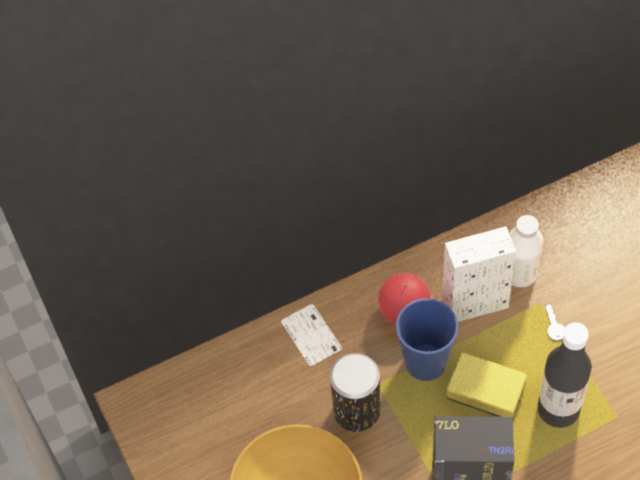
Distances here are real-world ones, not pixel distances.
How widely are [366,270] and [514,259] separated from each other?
10.18 inches

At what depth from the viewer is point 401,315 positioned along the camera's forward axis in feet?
6.656

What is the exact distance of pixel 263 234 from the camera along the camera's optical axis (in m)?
2.551

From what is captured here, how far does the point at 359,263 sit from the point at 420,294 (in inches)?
27.83

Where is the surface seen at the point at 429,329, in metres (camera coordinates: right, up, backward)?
(0.154, -0.126, -2.093)

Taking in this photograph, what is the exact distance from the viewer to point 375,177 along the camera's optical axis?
2.574 meters

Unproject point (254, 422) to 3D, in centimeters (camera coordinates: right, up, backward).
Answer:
(-9.2, -25.6, -208.1)

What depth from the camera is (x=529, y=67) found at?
2.520 m

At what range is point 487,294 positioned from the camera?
2.097m

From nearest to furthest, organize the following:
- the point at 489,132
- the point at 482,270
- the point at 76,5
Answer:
the point at 76,5
the point at 482,270
the point at 489,132

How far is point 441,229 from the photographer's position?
2847mm

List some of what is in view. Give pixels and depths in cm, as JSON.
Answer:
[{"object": "card", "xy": [311, 335], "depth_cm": 214.5}]

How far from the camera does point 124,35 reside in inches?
77.58

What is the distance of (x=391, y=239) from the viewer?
2.785 m

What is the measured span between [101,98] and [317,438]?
1.818ft

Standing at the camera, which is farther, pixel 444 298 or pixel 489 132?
pixel 489 132

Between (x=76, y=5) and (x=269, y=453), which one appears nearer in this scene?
(x=76, y=5)

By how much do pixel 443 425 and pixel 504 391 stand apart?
8.22 inches
